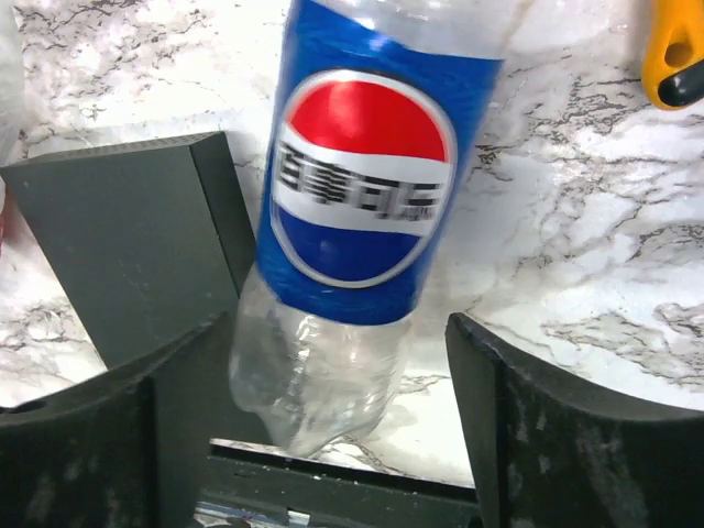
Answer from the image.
For the black slab at (x=121, y=242) to get to the round-logo Pepsi bottle at (x=358, y=198), it must be dragged across the image to the right.
depth from camera, the round-logo Pepsi bottle at (x=358, y=198) vs the black slab at (x=121, y=242): closer
